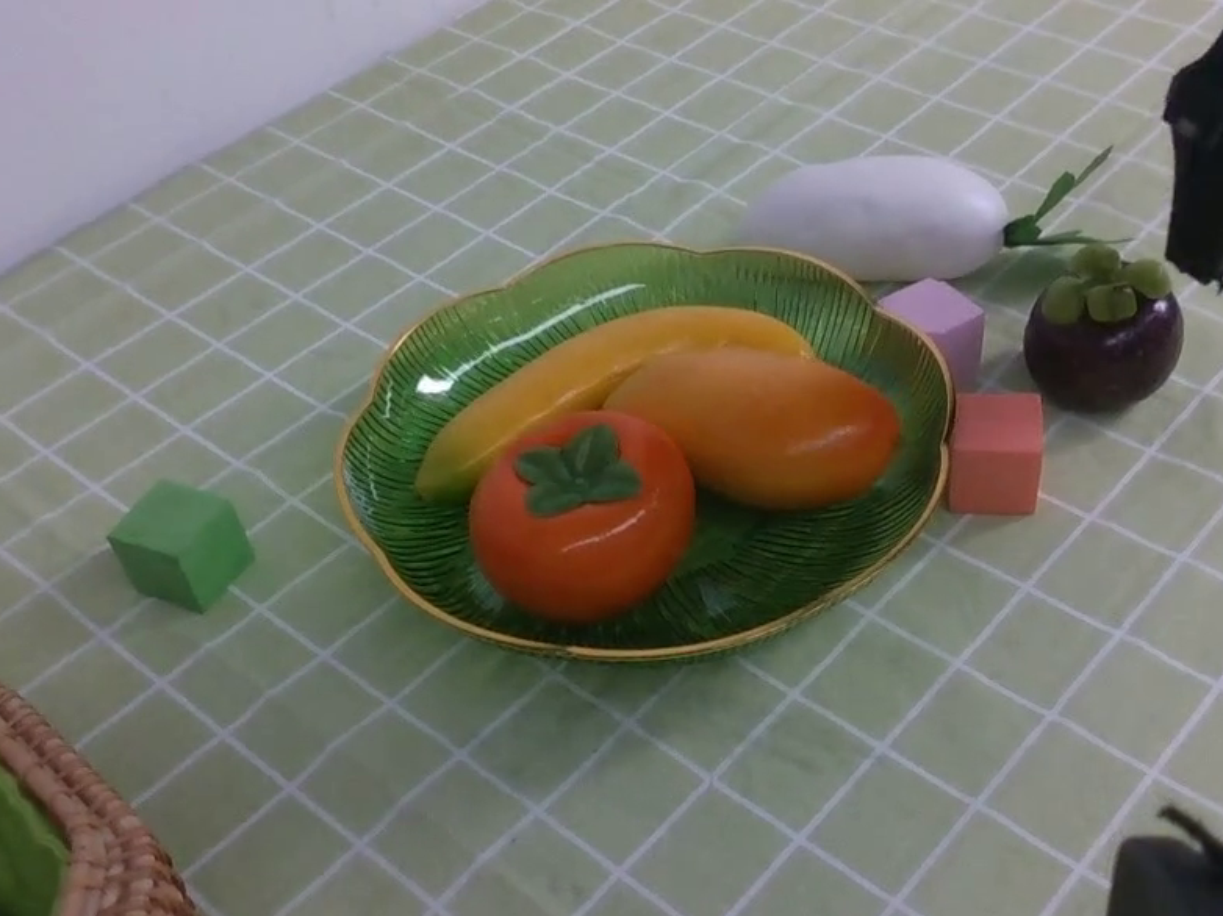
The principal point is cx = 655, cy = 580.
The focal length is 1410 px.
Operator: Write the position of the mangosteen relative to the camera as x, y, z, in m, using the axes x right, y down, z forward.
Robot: (0.177, -0.099, 0.564)
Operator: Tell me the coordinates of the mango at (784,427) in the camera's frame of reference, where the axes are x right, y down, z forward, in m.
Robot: (0.046, -0.057, 0.525)
